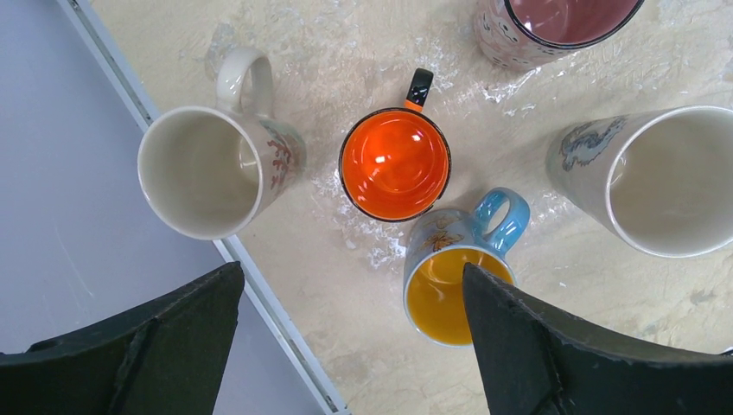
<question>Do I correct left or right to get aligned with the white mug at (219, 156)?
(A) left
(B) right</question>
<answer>A</answer>
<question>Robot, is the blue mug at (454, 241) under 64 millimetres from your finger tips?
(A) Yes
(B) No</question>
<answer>B</answer>
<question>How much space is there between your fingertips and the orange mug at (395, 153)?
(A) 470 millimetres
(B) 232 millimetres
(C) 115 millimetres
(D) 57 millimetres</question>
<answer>B</answer>
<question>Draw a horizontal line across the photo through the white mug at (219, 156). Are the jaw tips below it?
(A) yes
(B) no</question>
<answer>A</answer>
